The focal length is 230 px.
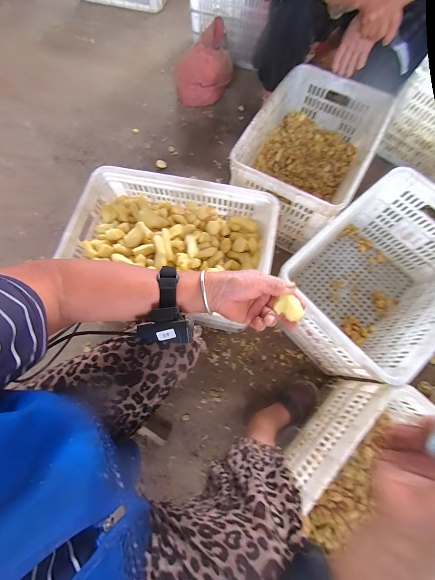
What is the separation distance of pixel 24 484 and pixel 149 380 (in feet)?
0.61

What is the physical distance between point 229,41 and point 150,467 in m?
1.83

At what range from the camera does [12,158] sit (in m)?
1.01

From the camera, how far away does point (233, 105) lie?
1.13 m

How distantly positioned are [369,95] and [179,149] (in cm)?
73.4

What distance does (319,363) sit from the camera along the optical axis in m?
0.74

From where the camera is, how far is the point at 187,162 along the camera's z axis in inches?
40.48

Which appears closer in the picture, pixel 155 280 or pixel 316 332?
pixel 155 280

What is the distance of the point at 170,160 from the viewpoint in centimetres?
101.7

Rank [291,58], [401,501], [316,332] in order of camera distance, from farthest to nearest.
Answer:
[291,58] > [316,332] > [401,501]

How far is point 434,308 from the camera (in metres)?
0.62

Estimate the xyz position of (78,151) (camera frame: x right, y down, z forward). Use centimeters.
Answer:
(-62.5, -62.6, 103.0)

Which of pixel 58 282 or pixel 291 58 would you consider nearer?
pixel 58 282

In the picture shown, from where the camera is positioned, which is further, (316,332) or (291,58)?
(291,58)

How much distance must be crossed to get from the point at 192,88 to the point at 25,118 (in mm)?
796

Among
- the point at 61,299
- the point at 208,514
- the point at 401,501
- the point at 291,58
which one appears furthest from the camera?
the point at 291,58

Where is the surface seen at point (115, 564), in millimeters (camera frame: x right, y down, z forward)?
(-87, 234, 194)

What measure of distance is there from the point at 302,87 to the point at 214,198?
23.87 inches

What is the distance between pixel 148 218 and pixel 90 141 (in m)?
0.71

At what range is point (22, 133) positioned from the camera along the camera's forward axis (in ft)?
3.43

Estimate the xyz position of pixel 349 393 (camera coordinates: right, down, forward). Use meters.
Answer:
(0.349, 0.271, 0.601)

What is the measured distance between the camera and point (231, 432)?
696 millimetres

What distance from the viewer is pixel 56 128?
1070 mm
